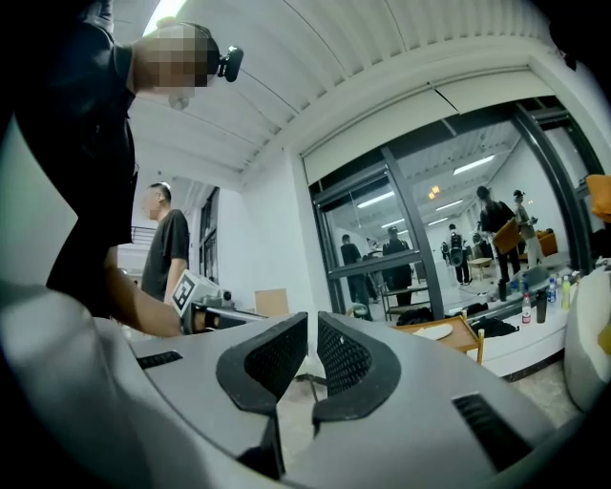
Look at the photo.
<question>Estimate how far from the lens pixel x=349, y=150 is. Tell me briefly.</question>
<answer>Depth: 1.32 meters.</answer>
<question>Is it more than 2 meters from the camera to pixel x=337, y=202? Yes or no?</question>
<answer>No</answer>
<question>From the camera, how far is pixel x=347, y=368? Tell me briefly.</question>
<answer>Maybe 0.07 meters.</answer>
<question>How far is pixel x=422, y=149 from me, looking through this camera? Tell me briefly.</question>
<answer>Looks like 1.12 meters.</answer>
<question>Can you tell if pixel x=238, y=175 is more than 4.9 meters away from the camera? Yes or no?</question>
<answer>No</answer>
